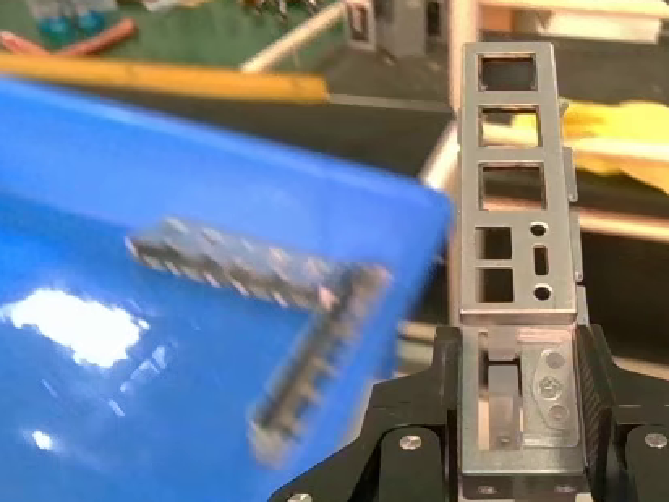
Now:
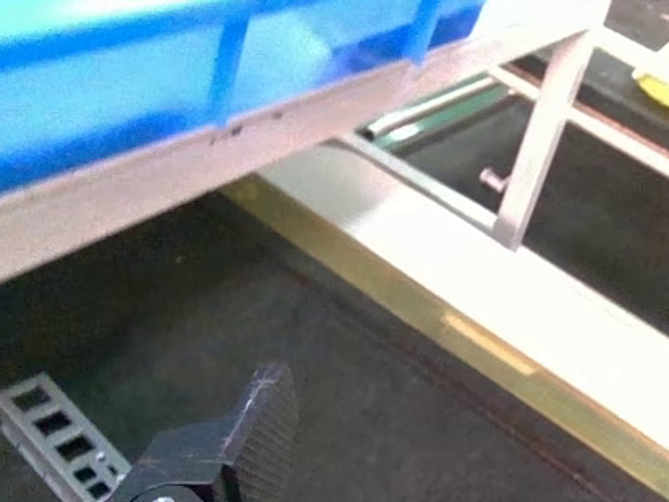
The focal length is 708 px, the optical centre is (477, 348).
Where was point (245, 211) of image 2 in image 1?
out of view
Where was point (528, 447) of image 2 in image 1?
out of view
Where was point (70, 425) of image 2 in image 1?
out of view
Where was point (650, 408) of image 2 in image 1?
out of view
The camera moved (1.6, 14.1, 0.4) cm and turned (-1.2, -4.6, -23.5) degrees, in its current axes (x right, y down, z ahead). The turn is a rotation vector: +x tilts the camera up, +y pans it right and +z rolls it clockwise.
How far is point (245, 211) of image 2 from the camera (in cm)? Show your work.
Same point in image 1: out of view, so can't triangulate
Depth ~ 53.3 cm
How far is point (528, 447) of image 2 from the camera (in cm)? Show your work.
Same point in image 1: out of view, so can't triangulate
Depth ~ 46.4 cm
